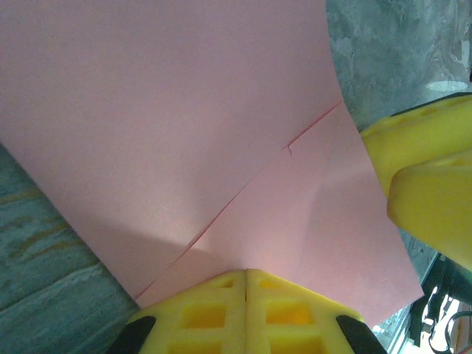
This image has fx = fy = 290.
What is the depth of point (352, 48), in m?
0.114
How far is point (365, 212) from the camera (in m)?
0.129
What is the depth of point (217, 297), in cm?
7.2
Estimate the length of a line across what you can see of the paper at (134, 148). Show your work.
Actual size ≈ 7.2 cm
Opposite edges: (8, 148), (286, 148)
Size in pixels = 286 − 8 = 278 px
